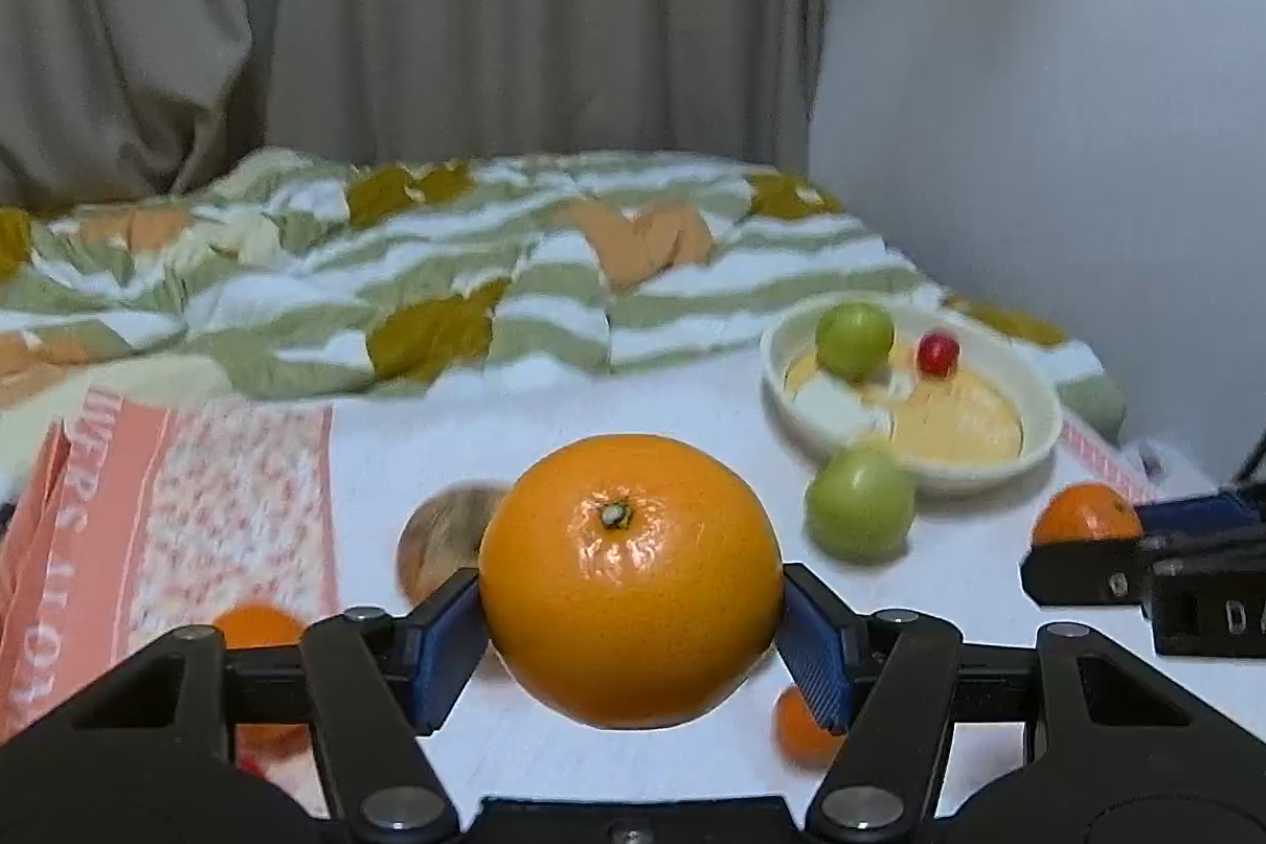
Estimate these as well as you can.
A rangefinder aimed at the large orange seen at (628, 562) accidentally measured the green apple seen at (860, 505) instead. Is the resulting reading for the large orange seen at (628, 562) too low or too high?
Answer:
too high
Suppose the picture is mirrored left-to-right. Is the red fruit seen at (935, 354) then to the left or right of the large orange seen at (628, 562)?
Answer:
left
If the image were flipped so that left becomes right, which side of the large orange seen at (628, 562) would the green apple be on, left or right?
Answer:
left
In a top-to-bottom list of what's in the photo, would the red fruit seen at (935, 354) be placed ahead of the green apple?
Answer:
yes
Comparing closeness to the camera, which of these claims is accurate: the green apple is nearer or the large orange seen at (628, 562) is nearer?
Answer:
the large orange is nearer
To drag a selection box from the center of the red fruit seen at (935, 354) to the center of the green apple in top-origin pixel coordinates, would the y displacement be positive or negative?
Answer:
positive
